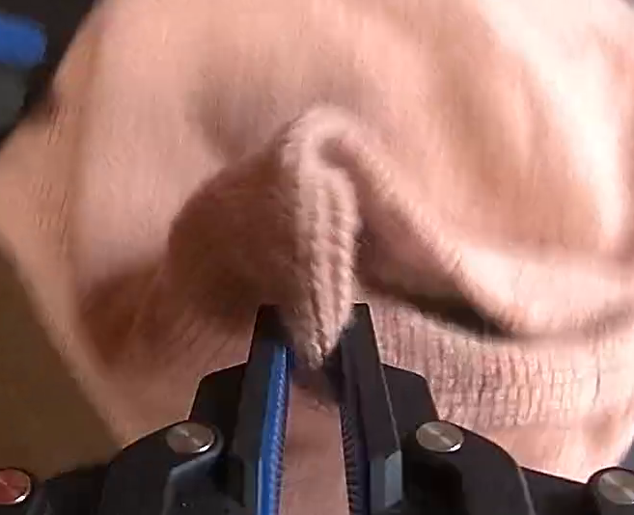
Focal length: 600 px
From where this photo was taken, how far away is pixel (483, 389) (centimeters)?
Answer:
15.8 cm
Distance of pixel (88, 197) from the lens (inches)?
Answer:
6.9 in
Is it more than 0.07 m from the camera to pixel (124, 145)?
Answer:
yep
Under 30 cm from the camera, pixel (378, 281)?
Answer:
yep
